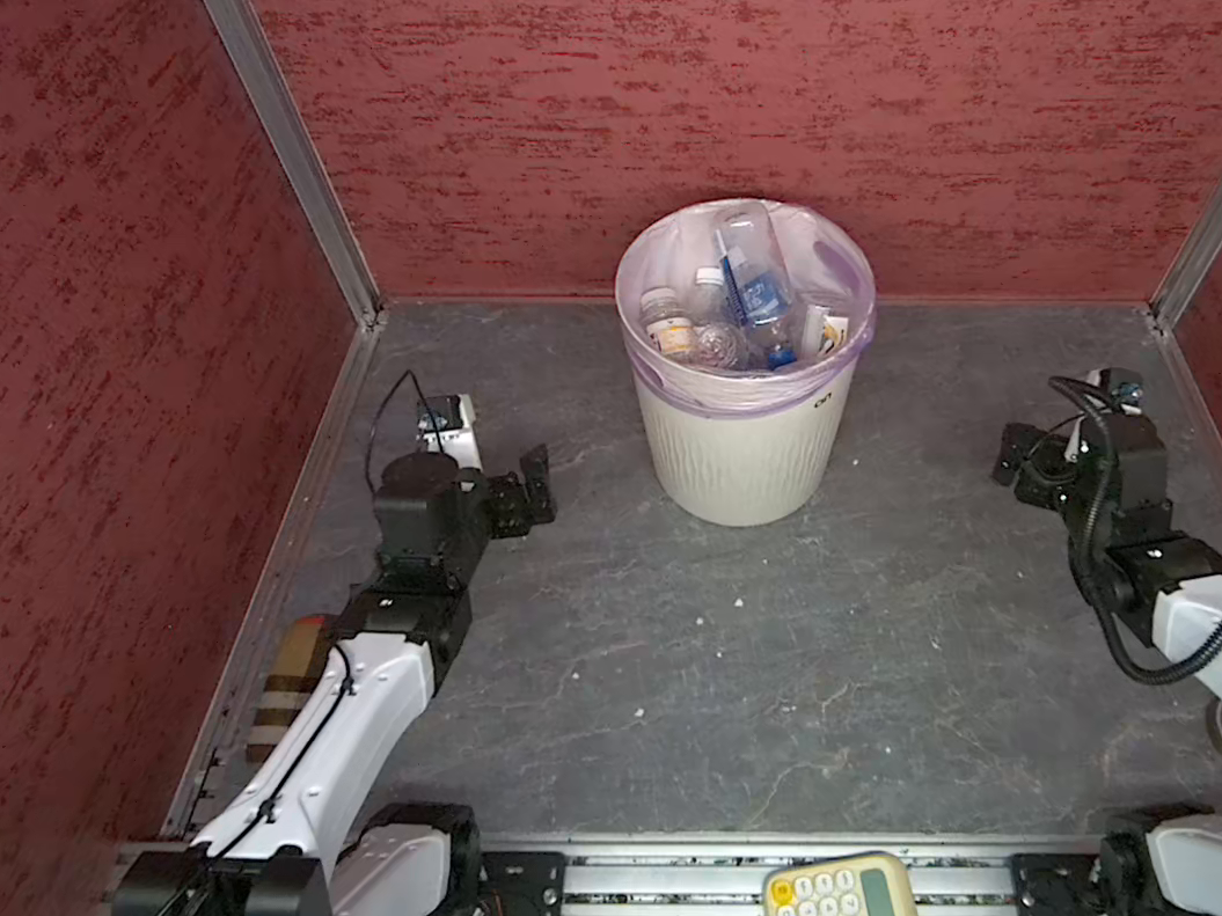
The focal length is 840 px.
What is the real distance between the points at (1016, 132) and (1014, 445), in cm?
45.1
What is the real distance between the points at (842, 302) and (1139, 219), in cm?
52.8
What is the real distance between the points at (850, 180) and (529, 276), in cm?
49.2
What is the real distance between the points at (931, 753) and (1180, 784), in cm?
24.3
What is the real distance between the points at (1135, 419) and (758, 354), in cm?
36.8
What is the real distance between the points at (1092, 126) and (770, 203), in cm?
44.0
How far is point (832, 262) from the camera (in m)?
0.91
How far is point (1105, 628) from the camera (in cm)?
61.0
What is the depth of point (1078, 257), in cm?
120.3
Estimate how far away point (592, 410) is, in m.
1.12
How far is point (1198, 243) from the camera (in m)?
1.15
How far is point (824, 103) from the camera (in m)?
1.01
